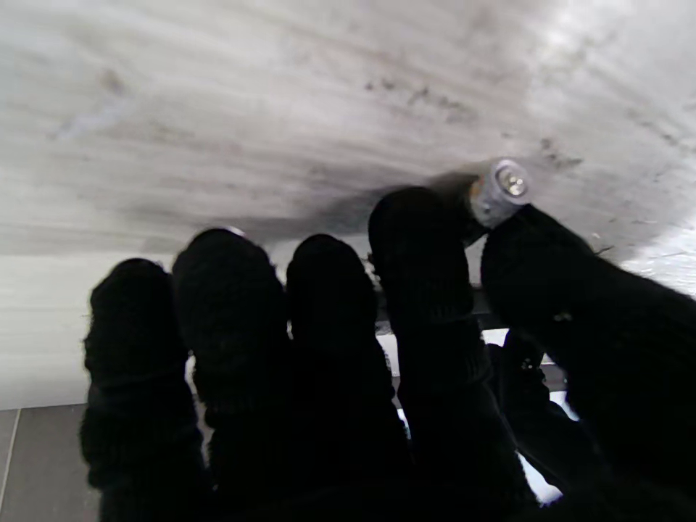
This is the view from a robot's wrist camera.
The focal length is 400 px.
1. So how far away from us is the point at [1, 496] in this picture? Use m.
approx. 0.385 meters
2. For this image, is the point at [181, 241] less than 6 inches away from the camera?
yes
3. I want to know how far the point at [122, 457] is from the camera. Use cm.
approx. 8.0 centimeters
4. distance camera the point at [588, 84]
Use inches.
approx. 2.3 inches
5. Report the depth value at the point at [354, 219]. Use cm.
approx. 9.3 centimeters
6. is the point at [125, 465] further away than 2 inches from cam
yes
